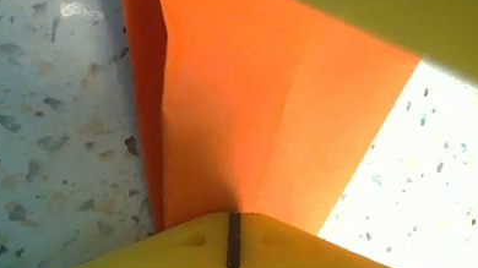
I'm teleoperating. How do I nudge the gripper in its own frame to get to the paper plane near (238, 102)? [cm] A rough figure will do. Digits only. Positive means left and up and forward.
(+0, +3, +1)
